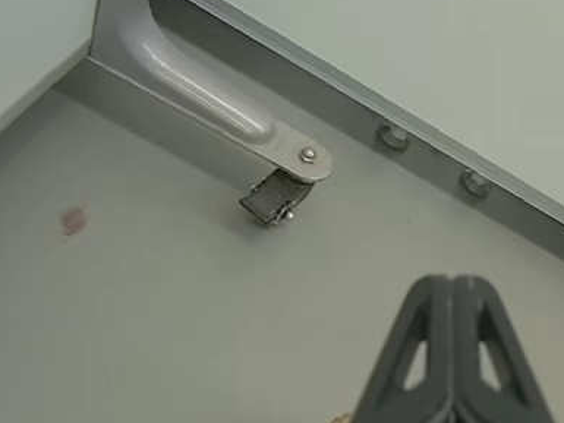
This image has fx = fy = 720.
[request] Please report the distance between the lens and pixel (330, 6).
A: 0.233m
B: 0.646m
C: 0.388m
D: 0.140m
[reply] B: 0.646m
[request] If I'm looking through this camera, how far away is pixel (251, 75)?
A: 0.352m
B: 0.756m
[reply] B: 0.756m
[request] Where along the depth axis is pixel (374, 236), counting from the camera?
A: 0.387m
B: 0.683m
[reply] B: 0.683m
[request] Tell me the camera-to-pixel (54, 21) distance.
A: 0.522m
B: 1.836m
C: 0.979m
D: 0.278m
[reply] A: 0.522m
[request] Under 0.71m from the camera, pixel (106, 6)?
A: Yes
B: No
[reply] A: Yes
